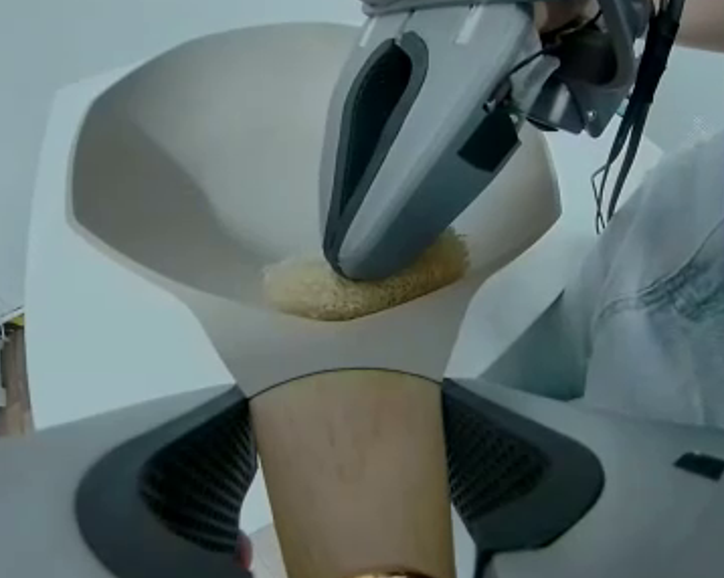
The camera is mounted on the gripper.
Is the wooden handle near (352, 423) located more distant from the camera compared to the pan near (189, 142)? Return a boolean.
false
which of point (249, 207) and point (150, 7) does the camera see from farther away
point (150, 7)
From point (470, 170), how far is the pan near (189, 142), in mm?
236
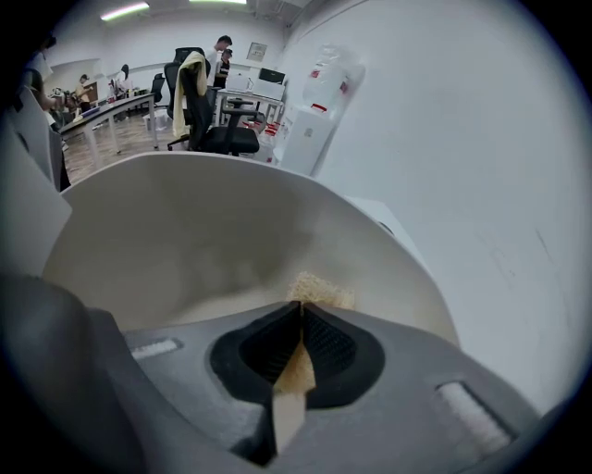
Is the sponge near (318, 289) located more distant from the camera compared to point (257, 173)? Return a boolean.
true
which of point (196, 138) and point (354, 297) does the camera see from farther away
point (196, 138)
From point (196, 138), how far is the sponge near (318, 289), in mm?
1428
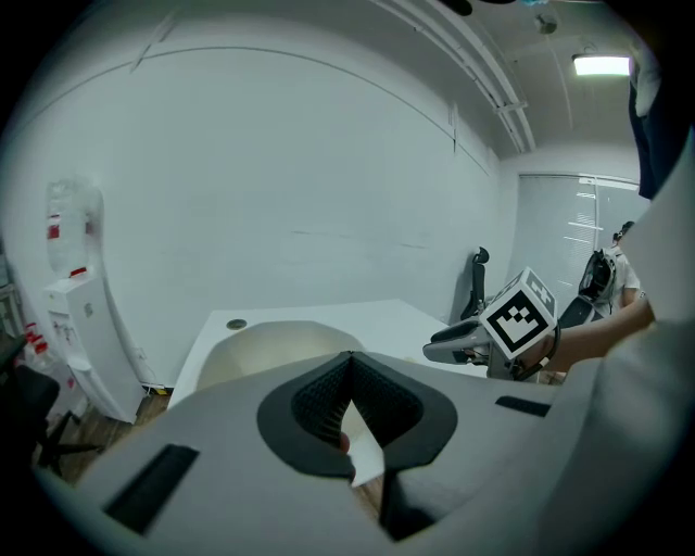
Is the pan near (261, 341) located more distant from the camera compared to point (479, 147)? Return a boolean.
false
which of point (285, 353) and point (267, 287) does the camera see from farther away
point (267, 287)
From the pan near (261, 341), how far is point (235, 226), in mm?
654
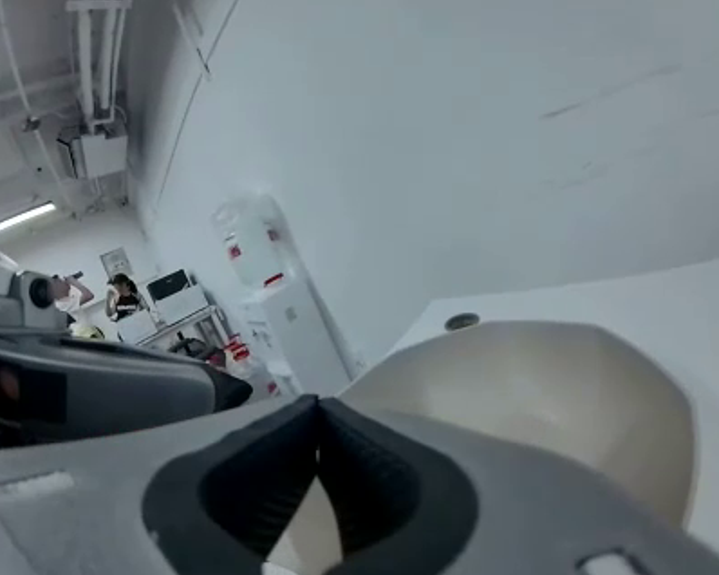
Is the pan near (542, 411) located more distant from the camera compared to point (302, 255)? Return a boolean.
false
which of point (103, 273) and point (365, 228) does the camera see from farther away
point (103, 273)
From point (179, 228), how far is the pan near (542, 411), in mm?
3078
